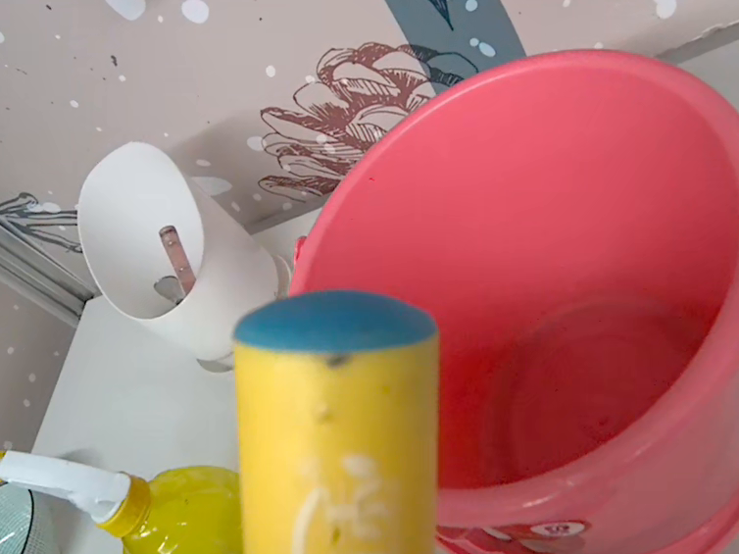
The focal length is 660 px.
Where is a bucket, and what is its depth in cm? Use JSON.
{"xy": [565, 206], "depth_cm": 37.3}
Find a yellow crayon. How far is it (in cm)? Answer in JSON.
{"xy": [336, 353], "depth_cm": 7.1}
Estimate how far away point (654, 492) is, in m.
0.25
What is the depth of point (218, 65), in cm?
62.4
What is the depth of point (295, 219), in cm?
67.8
